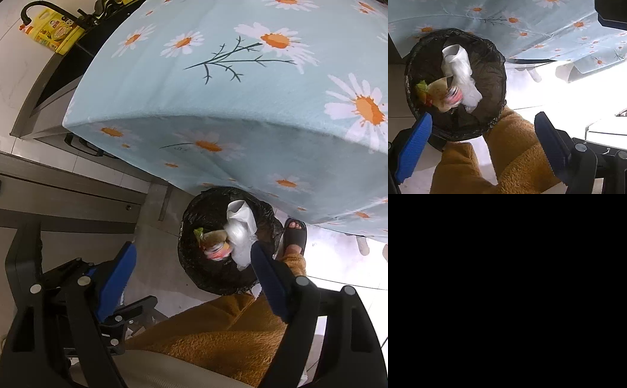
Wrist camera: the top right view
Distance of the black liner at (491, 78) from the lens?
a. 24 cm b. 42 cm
b. 42 cm
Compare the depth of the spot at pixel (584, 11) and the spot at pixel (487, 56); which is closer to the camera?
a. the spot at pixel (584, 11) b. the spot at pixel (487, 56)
a. the spot at pixel (584, 11)
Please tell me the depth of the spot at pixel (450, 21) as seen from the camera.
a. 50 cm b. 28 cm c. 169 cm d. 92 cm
b. 28 cm
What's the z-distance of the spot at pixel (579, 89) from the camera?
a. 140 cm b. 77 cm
a. 140 cm
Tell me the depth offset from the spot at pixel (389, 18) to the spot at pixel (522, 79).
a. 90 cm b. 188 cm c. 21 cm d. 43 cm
a. 90 cm
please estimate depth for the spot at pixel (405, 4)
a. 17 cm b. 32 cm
a. 17 cm
